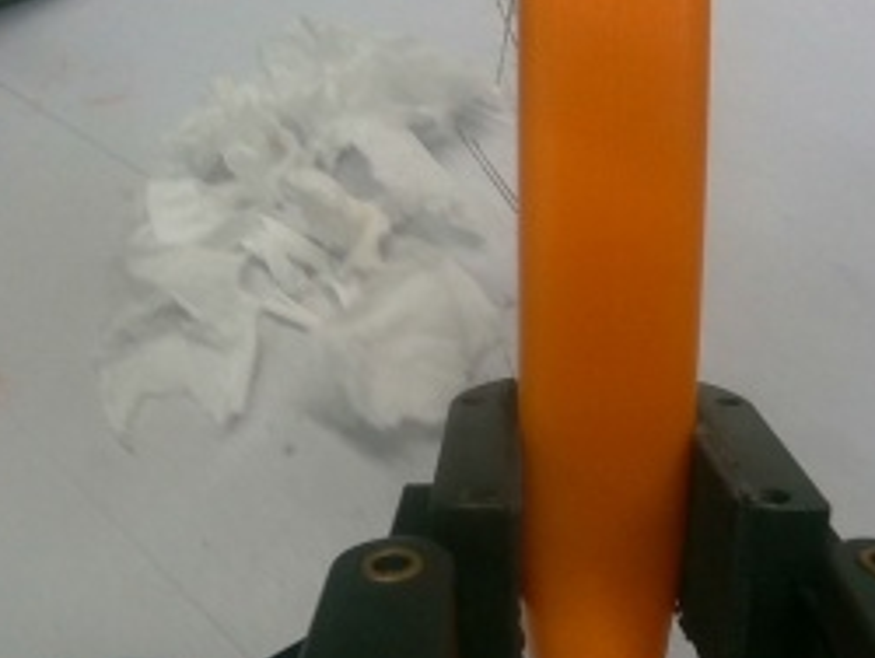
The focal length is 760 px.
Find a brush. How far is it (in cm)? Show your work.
Pixel: (610, 208)
Opposite edges: (519, 402), (694, 402)
Size in pixels = 694 - 519 = 175 px
Actual size: about 2.1 cm
Distance = focal length * actual size / size in pixels = 760 * 2.1 / 175 = 9.1 cm
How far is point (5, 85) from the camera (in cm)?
33.5
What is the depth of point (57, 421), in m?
0.229
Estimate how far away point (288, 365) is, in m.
0.225
